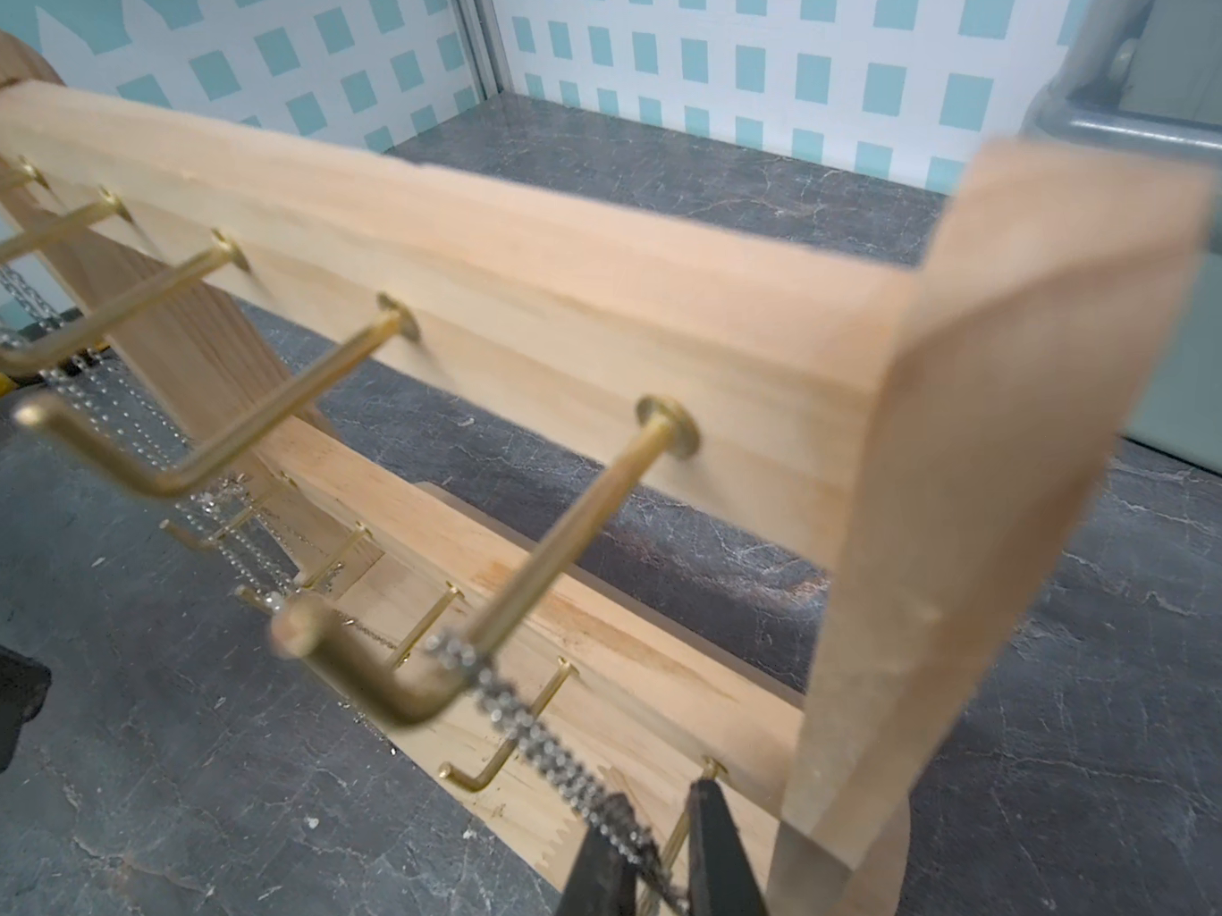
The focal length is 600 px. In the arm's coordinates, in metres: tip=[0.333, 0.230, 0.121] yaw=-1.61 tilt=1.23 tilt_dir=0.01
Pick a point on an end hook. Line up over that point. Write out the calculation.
End hook: at (553, 539)
Going straight down, the gripper lands at: (659, 844)
Error right in the picture ≈ -0.002 m
Error up in the picture ≈ 0.004 m
Picture right, in the arm's axes = (cos(yaw), sin(yaw)) = (cos(-1.61), sin(-1.61)) = (-0.039, -0.999)
Picture up, in the arm's axes = (-sin(yaw), cos(yaw)) = (0.999, -0.039)
Move = error right · picture right + error up · picture up = -0.002 · (-0.039, -0.999) + 0.004 · (0.999, -0.039) = (0.004, 0.002) m
Target = tip + move = (0.333, 0.230) + (0.004, 0.002) = (0.337, 0.232) m
Length of the move = √(0.004² + 0.002²) = 0.004 m
Lined up before the move (within 0.02 m)? 0.004 < 0.02, so yes
